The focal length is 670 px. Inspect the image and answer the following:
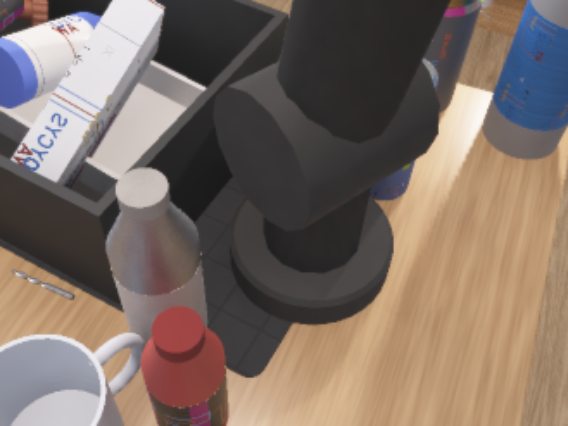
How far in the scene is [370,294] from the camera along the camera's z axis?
52.8 cm

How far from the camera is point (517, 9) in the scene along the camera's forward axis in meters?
2.125

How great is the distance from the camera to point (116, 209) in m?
0.461

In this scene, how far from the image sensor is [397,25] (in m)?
0.320

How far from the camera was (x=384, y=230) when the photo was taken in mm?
553

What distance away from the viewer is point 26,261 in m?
0.564

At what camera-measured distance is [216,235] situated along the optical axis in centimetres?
58.6

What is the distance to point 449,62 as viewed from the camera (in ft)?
2.060
